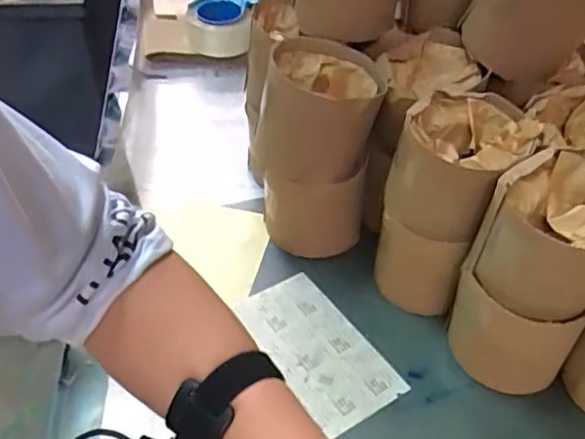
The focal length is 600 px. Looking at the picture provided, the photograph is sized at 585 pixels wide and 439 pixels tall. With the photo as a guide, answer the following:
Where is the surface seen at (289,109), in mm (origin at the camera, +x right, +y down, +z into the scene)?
(-3, -118, 654)

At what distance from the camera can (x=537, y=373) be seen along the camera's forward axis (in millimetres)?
546

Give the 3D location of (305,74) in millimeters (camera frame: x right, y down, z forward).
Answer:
(14, -156, 656)

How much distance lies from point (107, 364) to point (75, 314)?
0.048m

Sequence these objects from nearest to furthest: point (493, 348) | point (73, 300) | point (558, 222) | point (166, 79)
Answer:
point (73, 300) < point (558, 222) < point (493, 348) < point (166, 79)

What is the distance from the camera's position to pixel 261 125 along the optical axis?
0.707m

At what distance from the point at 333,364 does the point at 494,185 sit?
0.240 m

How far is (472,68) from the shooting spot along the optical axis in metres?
0.633

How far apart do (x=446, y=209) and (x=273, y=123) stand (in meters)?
0.238

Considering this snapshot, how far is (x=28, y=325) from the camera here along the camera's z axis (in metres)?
0.317

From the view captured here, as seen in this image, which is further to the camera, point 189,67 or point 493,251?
point 189,67

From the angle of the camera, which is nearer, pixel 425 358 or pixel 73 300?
pixel 73 300

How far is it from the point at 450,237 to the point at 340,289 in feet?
0.505

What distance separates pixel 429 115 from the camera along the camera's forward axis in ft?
1.913

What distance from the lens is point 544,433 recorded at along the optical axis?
0.536m

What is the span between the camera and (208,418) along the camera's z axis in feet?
1.039

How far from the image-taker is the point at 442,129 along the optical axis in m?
0.582

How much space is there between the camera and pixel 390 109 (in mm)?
630

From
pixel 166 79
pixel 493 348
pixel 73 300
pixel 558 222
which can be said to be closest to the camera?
pixel 73 300

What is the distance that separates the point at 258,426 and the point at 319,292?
1.209 ft

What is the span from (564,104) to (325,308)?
323 mm

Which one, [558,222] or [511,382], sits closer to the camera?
[558,222]

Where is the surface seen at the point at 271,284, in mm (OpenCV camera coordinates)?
(-23, 74, 687)
